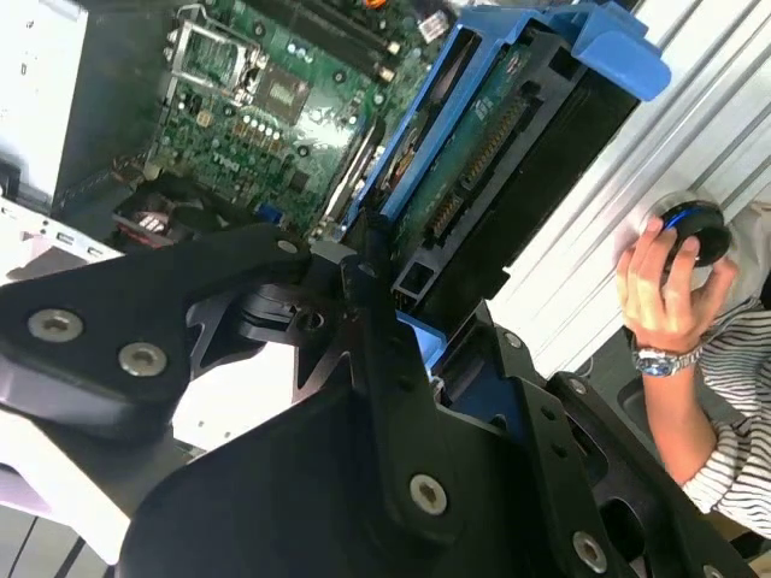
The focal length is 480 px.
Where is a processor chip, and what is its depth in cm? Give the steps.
Location: (282, 93)
Endpoints: (260, 82), (302, 106)
Apparent size = √((302 − 260)² + (106 − 82)²) = 48 px
True size ≈ 4.1 cm
Distance from the camera = focal length × true size ÷ apparent size = 480 × 4.1 ÷ 48 = 41.0 cm
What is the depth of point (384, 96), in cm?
41.8
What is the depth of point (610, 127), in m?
0.103
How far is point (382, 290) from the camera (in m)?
0.109
